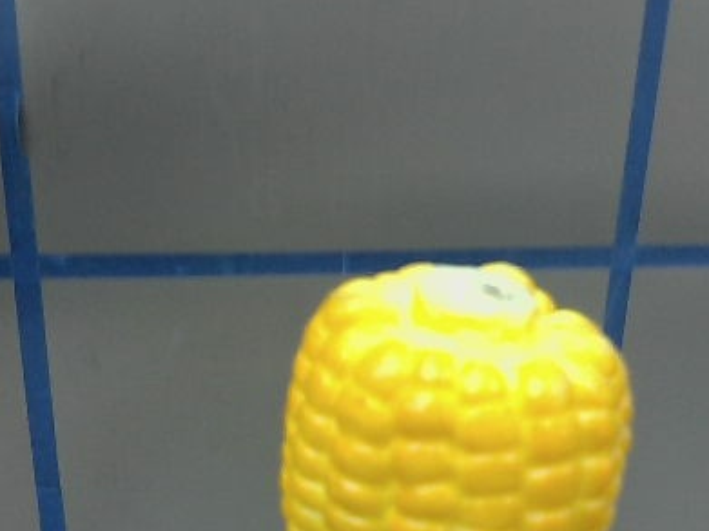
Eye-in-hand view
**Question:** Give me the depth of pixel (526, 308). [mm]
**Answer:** approx. 112 millimetres

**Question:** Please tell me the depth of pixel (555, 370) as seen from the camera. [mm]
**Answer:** approx. 106 millimetres

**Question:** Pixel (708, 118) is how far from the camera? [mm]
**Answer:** approx. 331 millimetres

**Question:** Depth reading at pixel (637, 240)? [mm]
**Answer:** approx. 344 millimetres

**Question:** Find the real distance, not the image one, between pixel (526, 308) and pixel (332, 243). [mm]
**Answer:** approx. 219 millimetres

